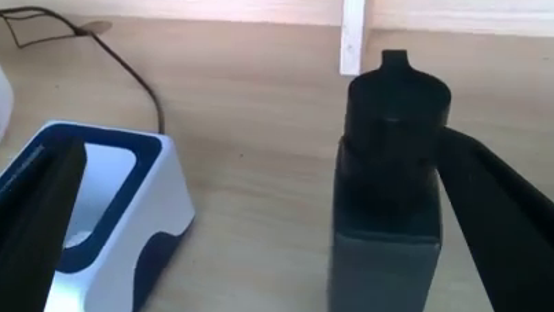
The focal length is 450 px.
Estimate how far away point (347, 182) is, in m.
0.140
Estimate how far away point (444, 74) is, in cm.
39.3
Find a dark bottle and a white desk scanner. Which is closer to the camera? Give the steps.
Dark bottle: pixel (385, 206), depth ≈ 13.9 cm
White desk scanner: pixel (135, 209), depth ≈ 22.0 cm
Depths: 13.9 < 22.0
Closer: dark bottle
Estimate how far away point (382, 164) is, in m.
0.128
